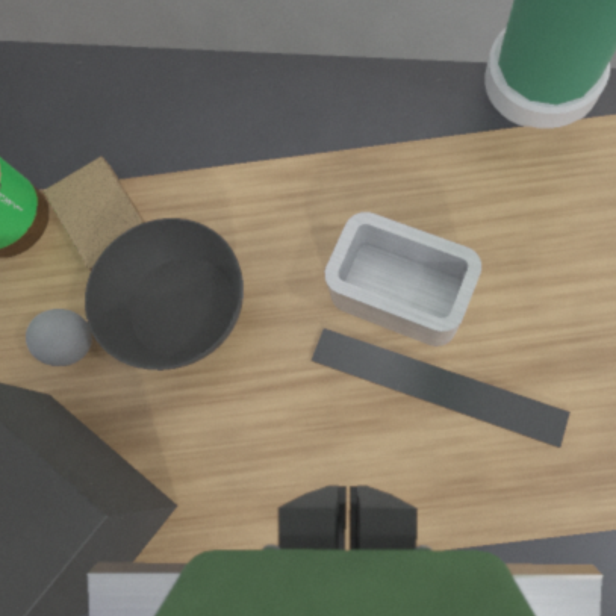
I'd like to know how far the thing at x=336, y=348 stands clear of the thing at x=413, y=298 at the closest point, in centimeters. 1.3
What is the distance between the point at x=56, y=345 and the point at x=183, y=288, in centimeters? 9.0
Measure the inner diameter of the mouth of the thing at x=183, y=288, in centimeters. 10.2
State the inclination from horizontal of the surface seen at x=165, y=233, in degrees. 71
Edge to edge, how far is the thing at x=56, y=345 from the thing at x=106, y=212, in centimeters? 3.3
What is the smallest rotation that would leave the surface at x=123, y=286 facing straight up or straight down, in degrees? 62
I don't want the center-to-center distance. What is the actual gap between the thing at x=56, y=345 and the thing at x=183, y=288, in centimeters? 1.3
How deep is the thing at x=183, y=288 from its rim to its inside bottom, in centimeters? 3.4
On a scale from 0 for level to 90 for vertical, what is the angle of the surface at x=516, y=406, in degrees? 0
